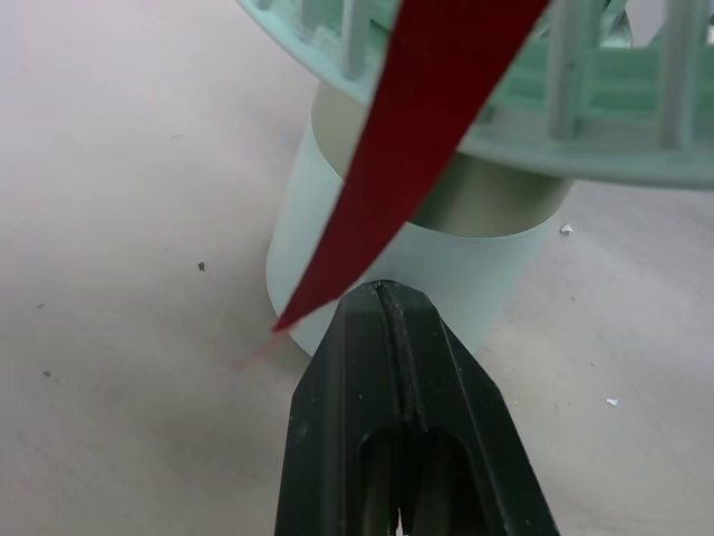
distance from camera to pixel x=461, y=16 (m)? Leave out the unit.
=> 0.048
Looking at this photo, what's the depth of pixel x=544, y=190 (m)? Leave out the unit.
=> 0.087
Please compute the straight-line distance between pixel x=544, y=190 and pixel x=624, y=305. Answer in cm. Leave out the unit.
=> 11.6
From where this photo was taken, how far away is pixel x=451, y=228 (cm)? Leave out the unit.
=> 8.7
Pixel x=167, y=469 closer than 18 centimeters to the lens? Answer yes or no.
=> yes
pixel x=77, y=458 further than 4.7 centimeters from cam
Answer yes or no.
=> yes
